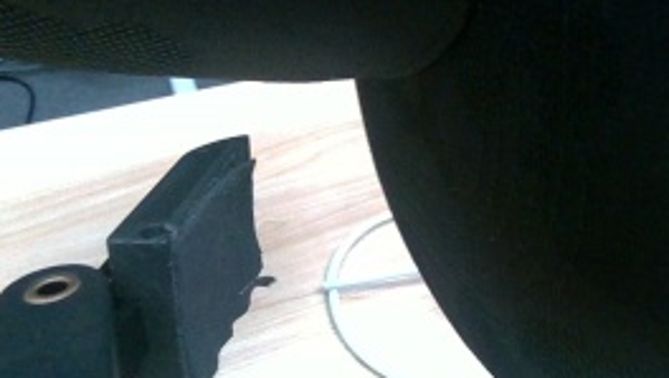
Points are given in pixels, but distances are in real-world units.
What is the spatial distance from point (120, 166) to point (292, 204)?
0.138 m

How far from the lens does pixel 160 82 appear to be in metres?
1.642

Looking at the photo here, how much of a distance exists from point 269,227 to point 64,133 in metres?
0.204

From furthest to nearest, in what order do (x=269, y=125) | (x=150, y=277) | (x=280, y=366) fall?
1. (x=269, y=125)
2. (x=280, y=366)
3. (x=150, y=277)

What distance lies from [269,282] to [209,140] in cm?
15.8

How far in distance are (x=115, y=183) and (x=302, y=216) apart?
14.0 centimetres

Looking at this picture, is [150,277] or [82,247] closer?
[150,277]

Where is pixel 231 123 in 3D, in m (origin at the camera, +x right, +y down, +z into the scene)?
(-0.085, -0.055, 0.463)

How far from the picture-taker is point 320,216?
0.378 meters

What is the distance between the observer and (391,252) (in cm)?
35.3

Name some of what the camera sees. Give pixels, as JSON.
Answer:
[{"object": "black bag", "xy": [571, 171]}]

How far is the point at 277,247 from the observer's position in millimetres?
358

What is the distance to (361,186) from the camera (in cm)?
40.1

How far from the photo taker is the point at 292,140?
17.50 inches

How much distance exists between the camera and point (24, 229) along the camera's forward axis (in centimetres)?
37.1

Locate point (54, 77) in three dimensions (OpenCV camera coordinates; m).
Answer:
(-0.832, -0.335, 1.676)

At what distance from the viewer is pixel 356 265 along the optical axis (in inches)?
13.57

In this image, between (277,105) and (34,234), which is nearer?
(34,234)
